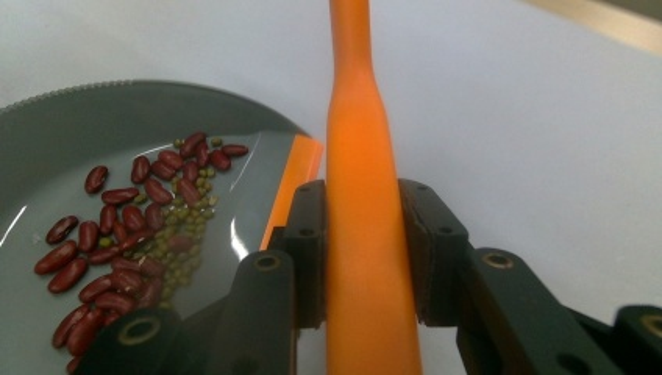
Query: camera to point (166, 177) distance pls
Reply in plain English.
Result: Around 17.5 cm.
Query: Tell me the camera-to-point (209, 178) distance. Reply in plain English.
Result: The camera is 17.9 cm from point (209, 178).
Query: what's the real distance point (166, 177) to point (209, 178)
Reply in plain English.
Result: They're about 2.2 cm apart.
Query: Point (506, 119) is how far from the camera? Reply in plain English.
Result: Its depth is about 21.5 cm.
